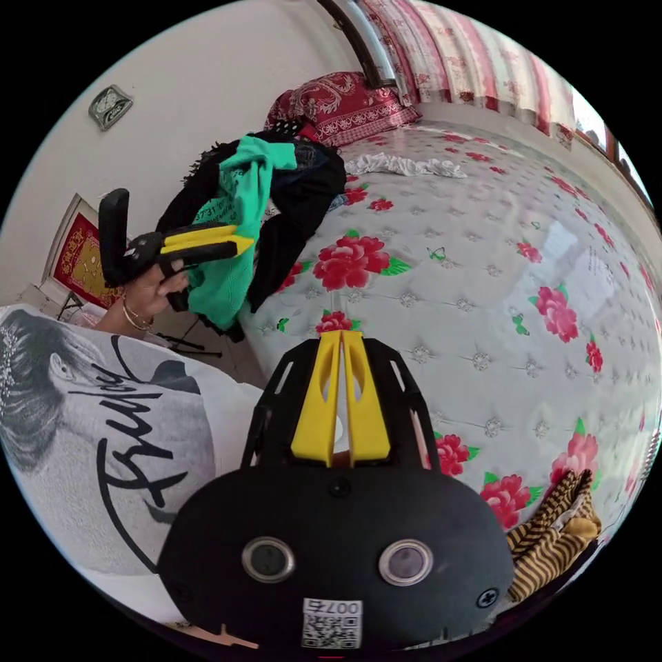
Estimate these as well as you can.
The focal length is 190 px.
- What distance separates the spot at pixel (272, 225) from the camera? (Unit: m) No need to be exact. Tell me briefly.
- Around 0.49 m.
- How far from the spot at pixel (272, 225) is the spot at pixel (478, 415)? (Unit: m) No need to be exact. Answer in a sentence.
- My estimate is 0.66 m.
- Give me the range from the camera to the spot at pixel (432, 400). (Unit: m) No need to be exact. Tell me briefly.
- Estimated at 0.29 m.
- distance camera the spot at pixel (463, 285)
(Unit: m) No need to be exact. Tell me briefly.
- 0.35 m, roughly.
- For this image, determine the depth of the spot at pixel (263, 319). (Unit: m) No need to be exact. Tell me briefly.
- Maybe 0.48 m.
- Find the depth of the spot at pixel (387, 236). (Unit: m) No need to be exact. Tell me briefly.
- About 0.46 m from the camera.
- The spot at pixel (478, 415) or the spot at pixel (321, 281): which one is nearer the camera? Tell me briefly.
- The spot at pixel (478, 415), I think.
